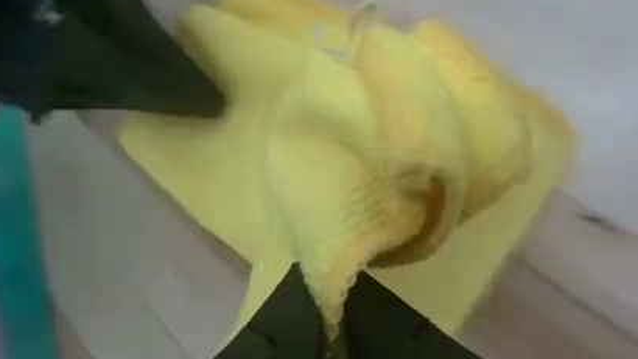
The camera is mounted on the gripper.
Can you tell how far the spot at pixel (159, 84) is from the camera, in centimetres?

19.6

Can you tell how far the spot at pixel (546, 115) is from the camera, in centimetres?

18.7

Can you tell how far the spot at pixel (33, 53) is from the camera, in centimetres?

16.3

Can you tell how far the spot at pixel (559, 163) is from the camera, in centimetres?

18.2

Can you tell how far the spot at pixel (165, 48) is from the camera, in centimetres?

19.6

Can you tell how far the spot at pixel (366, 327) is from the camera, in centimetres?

7.5

